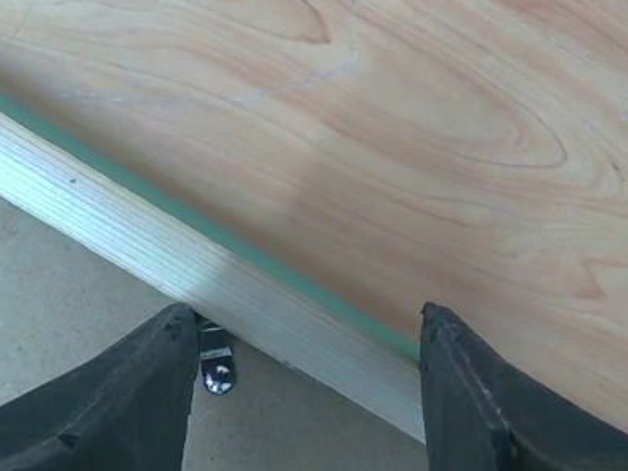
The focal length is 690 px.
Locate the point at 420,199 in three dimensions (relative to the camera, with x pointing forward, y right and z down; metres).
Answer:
(0.162, 0.025, -0.008)

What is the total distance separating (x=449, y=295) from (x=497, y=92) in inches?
1.94

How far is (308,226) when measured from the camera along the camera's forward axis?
0.16 meters

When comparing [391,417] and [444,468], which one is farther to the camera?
[391,417]

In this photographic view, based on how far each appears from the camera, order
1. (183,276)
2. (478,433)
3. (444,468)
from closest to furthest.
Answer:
1. (478,433)
2. (444,468)
3. (183,276)

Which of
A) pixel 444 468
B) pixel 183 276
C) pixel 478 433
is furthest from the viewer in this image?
pixel 183 276

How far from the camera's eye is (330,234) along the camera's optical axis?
163mm

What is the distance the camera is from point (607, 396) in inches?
6.63

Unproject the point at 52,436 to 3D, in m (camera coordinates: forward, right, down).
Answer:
(0.079, -0.030, 0.023)

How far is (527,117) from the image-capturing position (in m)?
0.16

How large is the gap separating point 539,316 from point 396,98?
6.3 cm

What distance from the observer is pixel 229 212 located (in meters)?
0.16

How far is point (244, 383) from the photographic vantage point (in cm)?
16.1

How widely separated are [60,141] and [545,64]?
111 mm

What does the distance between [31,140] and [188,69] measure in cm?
3.8

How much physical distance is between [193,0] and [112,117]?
32mm

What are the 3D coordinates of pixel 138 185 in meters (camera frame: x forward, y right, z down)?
(0.156, -0.039, -0.011)

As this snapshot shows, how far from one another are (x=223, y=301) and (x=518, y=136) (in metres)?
0.08

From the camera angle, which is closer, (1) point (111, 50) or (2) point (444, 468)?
(2) point (444, 468)

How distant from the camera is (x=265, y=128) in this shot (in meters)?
0.16

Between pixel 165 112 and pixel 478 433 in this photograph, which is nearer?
pixel 478 433

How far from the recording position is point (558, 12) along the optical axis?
6.16 inches

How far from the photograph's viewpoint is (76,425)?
0.271 ft
